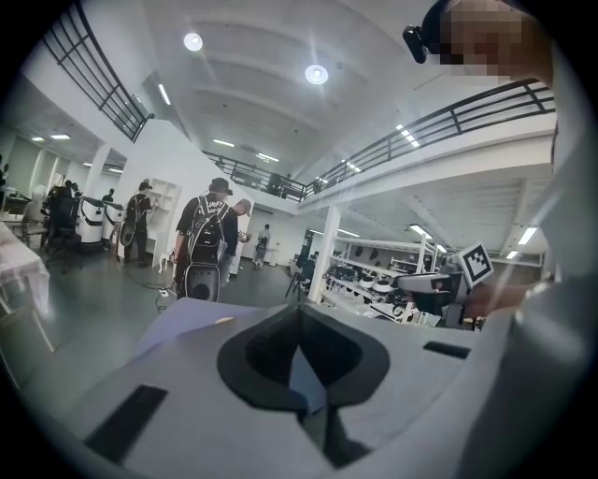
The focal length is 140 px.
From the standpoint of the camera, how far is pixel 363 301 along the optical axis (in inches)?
104.54

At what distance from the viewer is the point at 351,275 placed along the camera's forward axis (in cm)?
271.1

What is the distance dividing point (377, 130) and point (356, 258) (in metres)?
4.28

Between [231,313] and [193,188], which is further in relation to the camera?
[193,188]

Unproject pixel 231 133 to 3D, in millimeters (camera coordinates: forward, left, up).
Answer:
(5530, 3159, 4913)

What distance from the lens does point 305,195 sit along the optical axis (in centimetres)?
555.5

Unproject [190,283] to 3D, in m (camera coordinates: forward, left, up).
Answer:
(1.067, 0.975, -0.443)

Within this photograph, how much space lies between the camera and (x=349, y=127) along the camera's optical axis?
13.156 feet

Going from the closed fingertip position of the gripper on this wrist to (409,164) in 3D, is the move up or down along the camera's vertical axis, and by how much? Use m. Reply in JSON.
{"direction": "up", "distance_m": 1.121}

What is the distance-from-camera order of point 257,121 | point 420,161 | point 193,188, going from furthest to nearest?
1. point 257,121
2. point 193,188
3. point 420,161

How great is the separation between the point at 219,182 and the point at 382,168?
2538 mm

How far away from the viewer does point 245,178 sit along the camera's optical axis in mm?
4936

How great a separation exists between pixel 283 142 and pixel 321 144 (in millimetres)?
1889

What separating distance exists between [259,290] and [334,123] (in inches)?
233.91

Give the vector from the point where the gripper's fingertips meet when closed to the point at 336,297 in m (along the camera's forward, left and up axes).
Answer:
(2.802, -0.873, -1.314)

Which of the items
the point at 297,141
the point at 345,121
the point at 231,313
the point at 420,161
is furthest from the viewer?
the point at 297,141

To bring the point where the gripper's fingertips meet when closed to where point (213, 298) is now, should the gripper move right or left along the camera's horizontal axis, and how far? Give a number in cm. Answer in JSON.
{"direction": "left", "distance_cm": 81.2}

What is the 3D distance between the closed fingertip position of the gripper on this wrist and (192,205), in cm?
146.5

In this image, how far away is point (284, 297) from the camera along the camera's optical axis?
303.2cm

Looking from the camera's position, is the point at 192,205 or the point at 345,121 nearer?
the point at 192,205

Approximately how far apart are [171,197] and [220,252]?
2.75m

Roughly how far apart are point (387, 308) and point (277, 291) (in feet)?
8.10

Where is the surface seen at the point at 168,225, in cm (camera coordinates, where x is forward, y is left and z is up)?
(258.6, 296.8, 22.0)

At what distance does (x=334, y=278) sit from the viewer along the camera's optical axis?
2.80 m

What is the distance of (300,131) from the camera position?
17.014ft

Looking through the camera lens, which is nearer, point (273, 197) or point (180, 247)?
point (180, 247)

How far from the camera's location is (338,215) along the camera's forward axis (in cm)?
335.5
